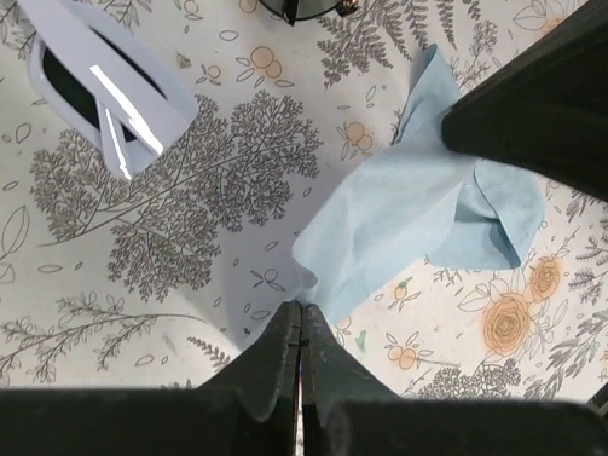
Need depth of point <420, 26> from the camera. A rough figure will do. 10 inches.
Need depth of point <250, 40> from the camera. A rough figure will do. 9 inches.
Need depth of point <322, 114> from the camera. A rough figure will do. 9 inches.
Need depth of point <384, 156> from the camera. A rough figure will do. 7 inches.
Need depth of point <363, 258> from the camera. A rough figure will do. 6 inches.
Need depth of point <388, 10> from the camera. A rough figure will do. 10 inches.
